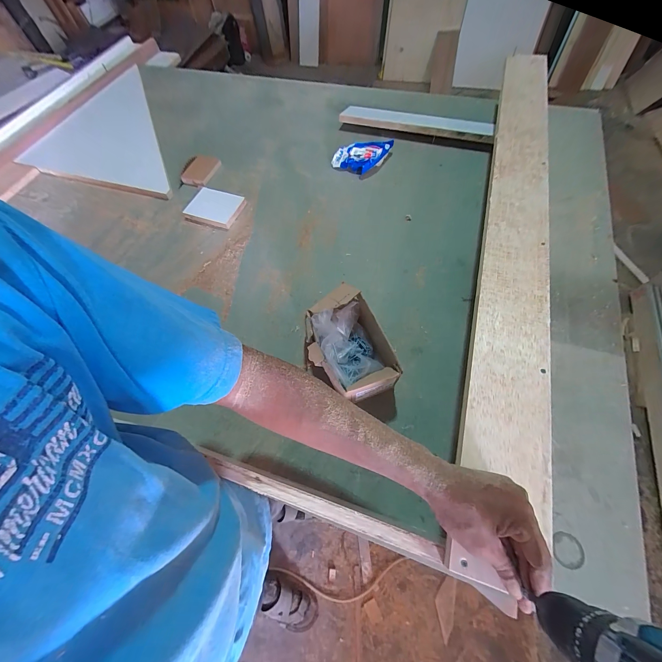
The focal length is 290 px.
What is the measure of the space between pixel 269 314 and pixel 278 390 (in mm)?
309

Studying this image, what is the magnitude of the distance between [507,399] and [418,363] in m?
0.172

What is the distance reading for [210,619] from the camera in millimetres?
229

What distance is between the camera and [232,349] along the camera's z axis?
0.288 metres

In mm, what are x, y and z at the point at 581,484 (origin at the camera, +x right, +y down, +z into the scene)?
(383, 235, 437)

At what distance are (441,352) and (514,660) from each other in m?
1.200

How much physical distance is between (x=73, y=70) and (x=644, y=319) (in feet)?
9.923

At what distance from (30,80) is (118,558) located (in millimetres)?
2150

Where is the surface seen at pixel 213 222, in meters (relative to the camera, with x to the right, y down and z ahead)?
(-0.304, -0.280, 0.739)

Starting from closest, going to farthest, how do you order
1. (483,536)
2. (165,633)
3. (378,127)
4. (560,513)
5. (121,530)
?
(121,530)
(165,633)
(483,536)
(560,513)
(378,127)

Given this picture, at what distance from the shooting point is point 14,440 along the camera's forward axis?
0.130 m

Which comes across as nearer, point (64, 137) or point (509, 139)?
point (509, 139)

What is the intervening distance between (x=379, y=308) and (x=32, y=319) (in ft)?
1.693

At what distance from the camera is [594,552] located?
393mm

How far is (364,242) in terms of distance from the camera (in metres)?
0.675

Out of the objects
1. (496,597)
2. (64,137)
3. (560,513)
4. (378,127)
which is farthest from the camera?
(64,137)

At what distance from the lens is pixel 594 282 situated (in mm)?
605

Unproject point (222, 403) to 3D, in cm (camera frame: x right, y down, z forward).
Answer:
(-12.1, 8.0, 31.7)

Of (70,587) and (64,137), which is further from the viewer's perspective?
(64,137)

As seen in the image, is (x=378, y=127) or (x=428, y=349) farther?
(x=378, y=127)

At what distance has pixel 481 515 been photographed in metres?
0.272

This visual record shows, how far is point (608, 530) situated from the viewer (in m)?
0.405

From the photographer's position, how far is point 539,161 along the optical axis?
0.615 m
